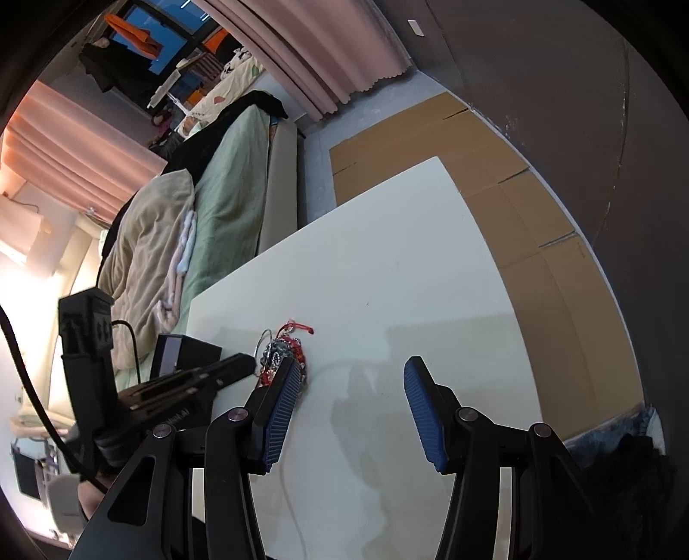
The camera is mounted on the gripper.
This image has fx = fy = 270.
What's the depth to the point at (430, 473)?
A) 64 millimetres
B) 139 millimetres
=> B)
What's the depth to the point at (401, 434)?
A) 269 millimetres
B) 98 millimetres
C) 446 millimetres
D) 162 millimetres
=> D)
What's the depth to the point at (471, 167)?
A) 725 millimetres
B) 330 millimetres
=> A)
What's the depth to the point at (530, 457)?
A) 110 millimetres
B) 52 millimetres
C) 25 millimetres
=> B)
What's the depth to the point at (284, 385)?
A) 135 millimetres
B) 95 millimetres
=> B)
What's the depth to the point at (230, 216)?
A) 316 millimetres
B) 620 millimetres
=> B)
